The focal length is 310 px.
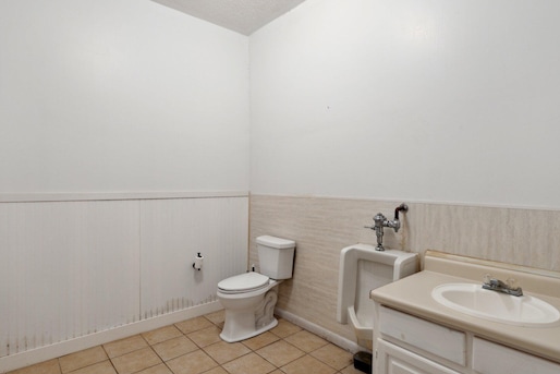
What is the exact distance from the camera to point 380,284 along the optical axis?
6.22ft

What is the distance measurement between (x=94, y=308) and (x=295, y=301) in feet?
4.90

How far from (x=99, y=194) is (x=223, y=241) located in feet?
3.71

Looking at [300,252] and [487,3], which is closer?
[487,3]

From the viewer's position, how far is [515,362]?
0.99 m

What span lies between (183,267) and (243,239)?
0.63m

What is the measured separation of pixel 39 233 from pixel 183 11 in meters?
2.05

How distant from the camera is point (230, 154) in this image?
9.49ft

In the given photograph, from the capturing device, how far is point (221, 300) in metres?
2.25

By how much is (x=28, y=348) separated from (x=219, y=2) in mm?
2791

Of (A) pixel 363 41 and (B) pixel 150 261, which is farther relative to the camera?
(B) pixel 150 261

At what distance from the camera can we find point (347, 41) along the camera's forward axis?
2121 millimetres

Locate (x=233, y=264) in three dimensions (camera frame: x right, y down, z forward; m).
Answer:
(-0.45, 0.73, 2.93)

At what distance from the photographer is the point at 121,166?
226cm

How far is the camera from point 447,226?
1.66 meters

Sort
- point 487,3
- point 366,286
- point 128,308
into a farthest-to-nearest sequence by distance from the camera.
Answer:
point 128,308, point 366,286, point 487,3

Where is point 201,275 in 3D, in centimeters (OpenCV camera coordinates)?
(-70, 77, 270)

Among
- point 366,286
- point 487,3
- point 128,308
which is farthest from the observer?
point 128,308

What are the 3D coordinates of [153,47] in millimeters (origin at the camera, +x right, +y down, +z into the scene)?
(-1036, -1138, 2397)

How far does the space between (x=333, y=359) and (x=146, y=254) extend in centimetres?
156

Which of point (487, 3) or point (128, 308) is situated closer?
point (487, 3)

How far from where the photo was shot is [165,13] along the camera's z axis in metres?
2.45

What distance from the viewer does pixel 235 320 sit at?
232cm
